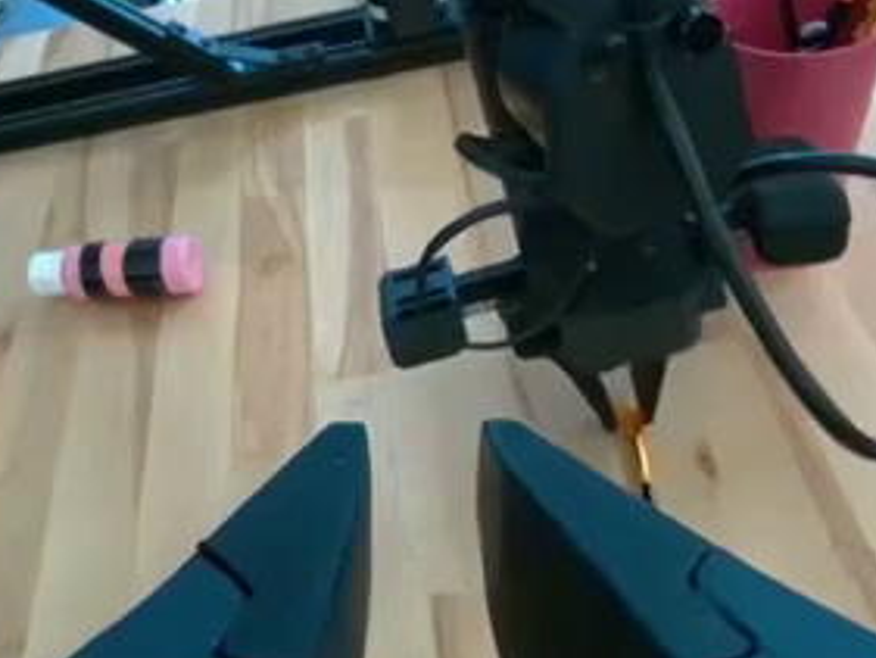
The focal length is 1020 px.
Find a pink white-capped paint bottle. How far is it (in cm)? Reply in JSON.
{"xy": [126, 266], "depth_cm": 57.4}
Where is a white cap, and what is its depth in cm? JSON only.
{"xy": [45, 266], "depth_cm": 59.5}
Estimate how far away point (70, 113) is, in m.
0.741
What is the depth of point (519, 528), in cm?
9.2
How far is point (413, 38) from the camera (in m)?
0.717
